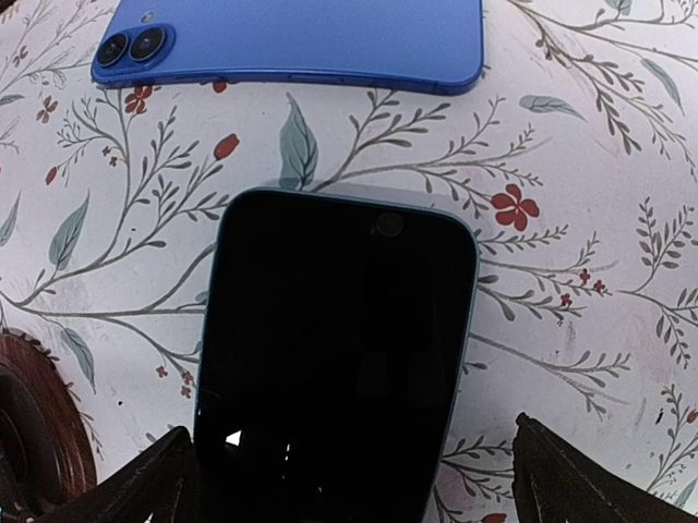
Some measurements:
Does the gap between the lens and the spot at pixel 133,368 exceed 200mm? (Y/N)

N.

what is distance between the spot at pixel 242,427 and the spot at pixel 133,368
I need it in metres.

~0.045m.

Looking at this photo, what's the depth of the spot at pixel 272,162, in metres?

~0.108m.

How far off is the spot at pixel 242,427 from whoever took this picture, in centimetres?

~9.6cm.

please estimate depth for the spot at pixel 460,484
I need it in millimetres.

~96mm.

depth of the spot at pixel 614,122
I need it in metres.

~0.101m.

